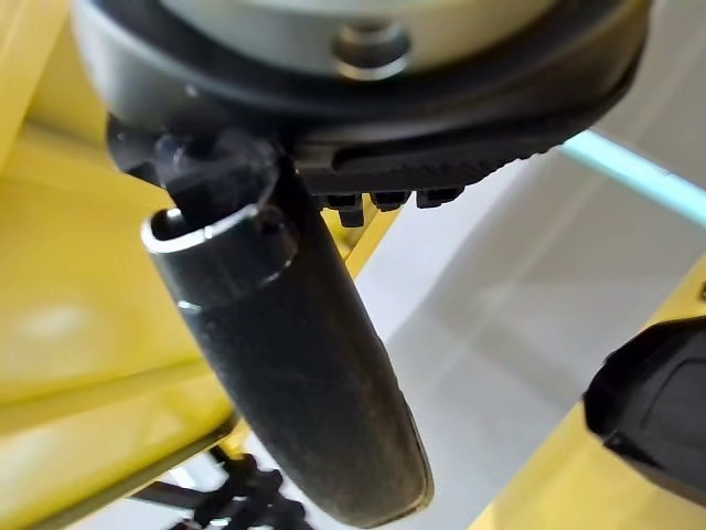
> Report the depth value at the spot at <381, 431>. In cm, please. Leave out the unit.
6.5
> Report the depth value at the spot at <383, 431>. In cm, please. Leave out the unit.
6.5
> Report the depth value at the spot at <566, 103>. In cm, please. Leave out the unit.
5.6
> Report the depth value at the spot at <372, 473>. In cm, please. Leave out the unit.
6.7
> Report the depth value at the spot at <400, 171>. In cm, please. Leave out the unit.
6.6
